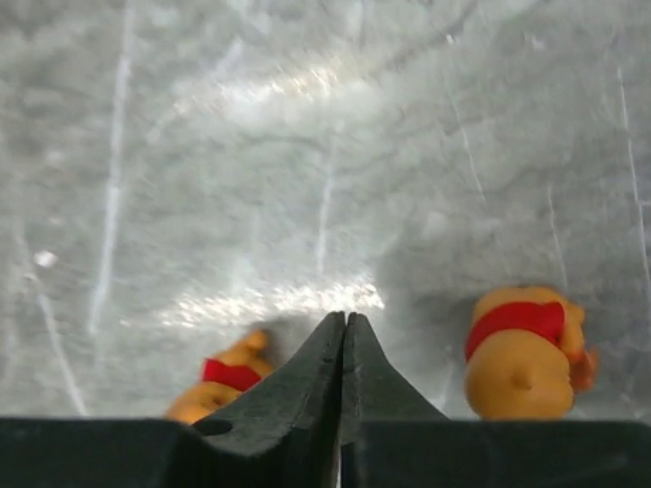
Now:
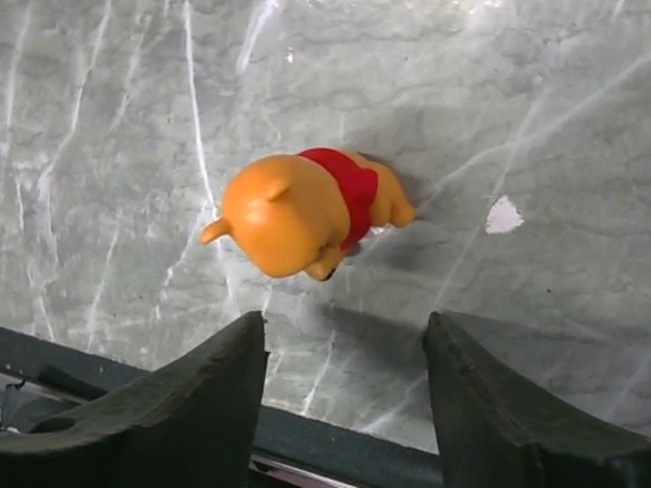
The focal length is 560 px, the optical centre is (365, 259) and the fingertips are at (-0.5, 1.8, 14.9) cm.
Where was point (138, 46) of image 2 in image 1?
[12, 326]
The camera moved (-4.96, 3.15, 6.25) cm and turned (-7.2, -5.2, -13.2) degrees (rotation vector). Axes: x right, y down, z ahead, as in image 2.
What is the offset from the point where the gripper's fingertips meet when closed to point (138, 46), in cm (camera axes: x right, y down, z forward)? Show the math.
In image 1: (12, 326)
Lens distortion: small
With the camera's turn undone = (12, 326) rotated by (7.2, 5.2, 13.2) degrees = (81, 182)
Disparity in y = 182 - 46 = 136 px
Pixels from centre = 182 - 259 = -77 px
Depth = (focal length · move down - pixels from centre · move ahead) / disparity = (560 · 3.15 - (-77) · 6.25) / 136 = (1764 - (-481.25)) / 136 = 2245.25 / 136 = 16.5 cm
Right of the camera = (x - centre x) · depth / focal length = (138 - 365) · 16.5 / 560 = -6.7 cm
Down from the camera = (y - centre y) · depth / focal length = (46 - 259) · 16.5 / 560 = -6.3 cm
Offset = (right, down, depth) - fingertips = (-6.7, -6.3, 16.5) - (-0.5, 1.8, 14.9) = (-6.2, -8.1, 1.6) cm
Between the fingers? no
